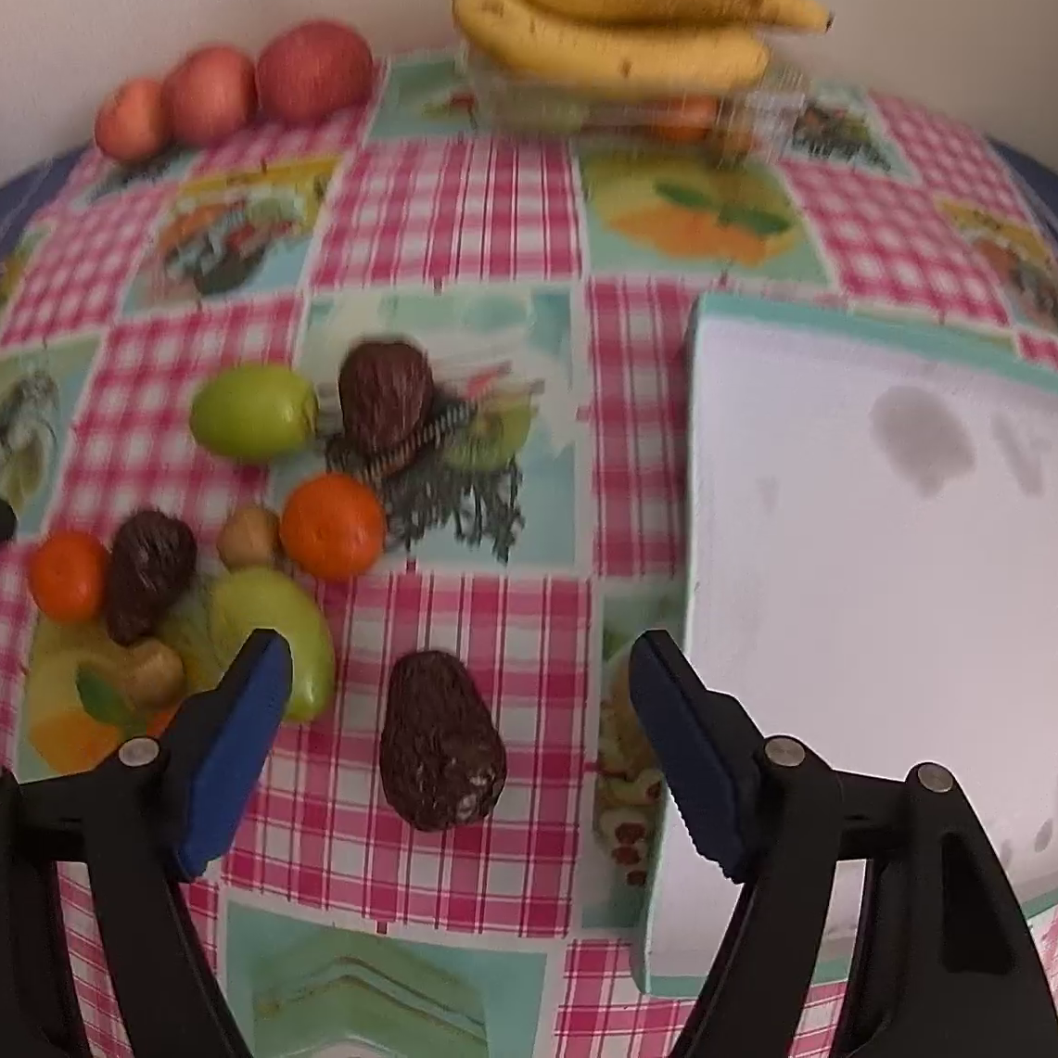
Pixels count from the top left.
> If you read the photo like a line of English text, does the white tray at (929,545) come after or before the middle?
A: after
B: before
A: after
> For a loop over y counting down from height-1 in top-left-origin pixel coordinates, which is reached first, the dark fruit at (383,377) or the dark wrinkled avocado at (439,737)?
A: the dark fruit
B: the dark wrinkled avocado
B: the dark wrinkled avocado
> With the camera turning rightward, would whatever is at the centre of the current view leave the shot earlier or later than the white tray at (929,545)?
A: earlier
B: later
A: earlier
